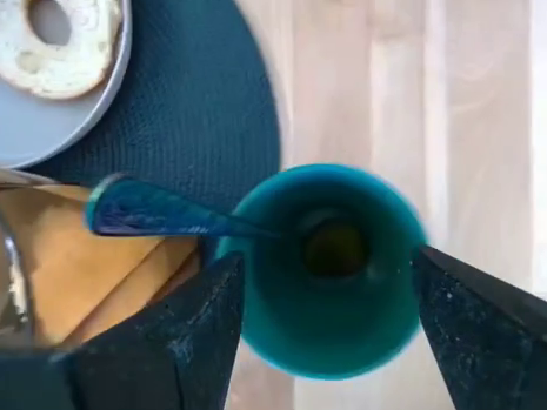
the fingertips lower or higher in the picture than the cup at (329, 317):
higher
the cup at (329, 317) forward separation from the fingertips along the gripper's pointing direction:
5cm
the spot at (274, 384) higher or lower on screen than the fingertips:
lower
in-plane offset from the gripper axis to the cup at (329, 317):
1cm to the right, then 5cm down
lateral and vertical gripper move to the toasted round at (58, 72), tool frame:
16cm to the left, then 5cm up
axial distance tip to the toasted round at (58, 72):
17cm
